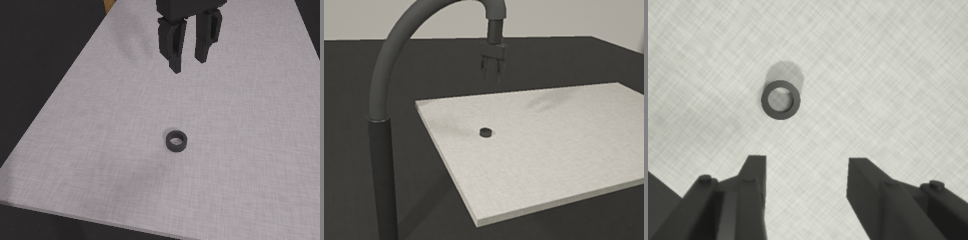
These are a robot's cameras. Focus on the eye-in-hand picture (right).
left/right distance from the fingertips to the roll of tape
Left: 0.5 cm

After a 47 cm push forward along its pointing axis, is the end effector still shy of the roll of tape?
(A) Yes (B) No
B

